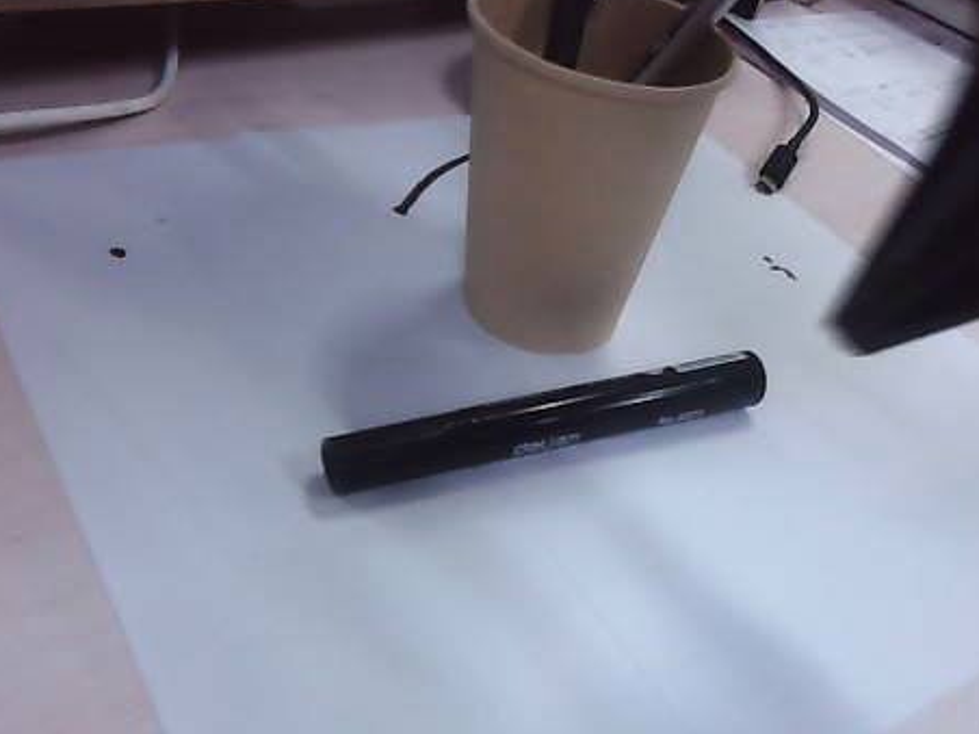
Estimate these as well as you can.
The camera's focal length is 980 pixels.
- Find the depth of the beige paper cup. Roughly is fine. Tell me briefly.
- About 26 cm.
